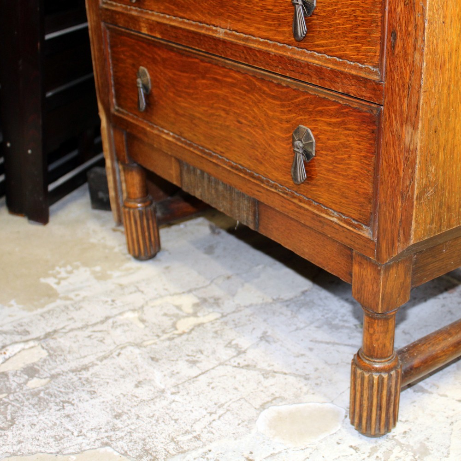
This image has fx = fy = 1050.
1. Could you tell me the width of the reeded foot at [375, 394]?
Probably around 0.2 feet.
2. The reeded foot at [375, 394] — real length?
Somewhere around 0.3 feet.
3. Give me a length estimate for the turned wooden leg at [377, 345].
That's around 0.8 feet.
